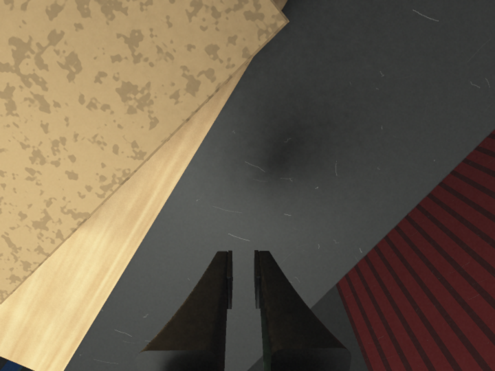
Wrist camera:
- lateral move to align with the box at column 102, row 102: 4.8 cm left
- Camera frame vertical offset sign from the gripper's centerline for the box: up
- lateral correction for pixel column 8, row 302: left
- side offset from the fingertips to pixel column 119, row 241: 7.9 cm left
- horizontal and vertical end effector correction for pixel column 392, row 170: 8.8 cm right, 2.1 cm up
- pixel column 119, row 241 approach-axis distance ahead of gripper: 6.6 cm
